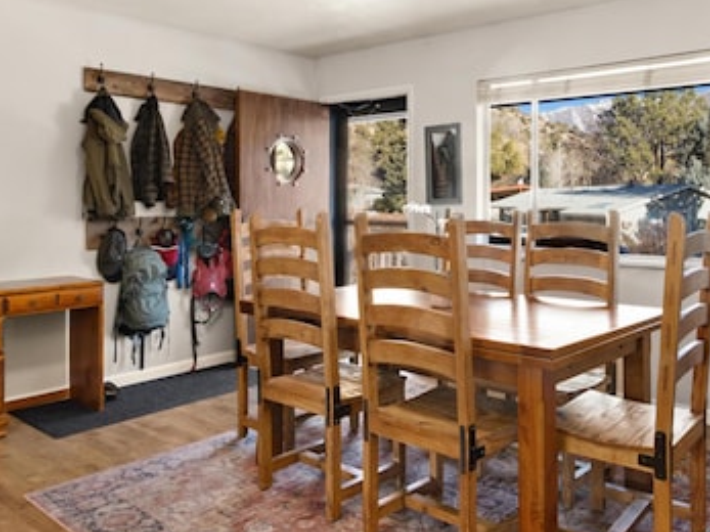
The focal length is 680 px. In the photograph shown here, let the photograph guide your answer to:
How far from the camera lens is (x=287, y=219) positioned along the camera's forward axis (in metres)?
5.17

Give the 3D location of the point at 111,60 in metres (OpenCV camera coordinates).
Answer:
(-1.51, -1.29, 4.37)

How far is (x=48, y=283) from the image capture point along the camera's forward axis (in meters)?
3.90

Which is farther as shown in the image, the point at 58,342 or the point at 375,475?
the point at 58,342

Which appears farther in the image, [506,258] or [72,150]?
[72,150]

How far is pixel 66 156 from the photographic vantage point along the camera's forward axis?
4.24m

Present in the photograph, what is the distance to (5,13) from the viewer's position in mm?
3926

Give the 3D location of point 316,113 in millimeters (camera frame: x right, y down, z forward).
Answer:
(-292, -1196, 5320)

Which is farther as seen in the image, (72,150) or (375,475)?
(72,150)

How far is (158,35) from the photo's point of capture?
4571 millimetres

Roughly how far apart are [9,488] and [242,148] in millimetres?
2621

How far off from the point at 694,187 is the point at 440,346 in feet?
7.22

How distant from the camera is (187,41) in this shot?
15.5ft

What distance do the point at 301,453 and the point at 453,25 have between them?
291 cm

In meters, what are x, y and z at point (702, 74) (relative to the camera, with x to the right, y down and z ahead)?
(1.86, -1.02, 3.44)

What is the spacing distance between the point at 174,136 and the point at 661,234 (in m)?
3.19

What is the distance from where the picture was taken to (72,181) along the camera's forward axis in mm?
4277

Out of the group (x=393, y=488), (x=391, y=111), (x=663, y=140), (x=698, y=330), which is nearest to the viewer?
(x=698, y=330)

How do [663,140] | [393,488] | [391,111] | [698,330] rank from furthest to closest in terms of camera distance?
[391,111] > [663,140] > [393,488] > [698,330]

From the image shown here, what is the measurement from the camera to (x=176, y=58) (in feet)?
15.3

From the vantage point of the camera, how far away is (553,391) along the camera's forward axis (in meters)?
2.02

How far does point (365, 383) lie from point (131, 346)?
272cm

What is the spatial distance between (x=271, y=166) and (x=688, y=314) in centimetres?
359
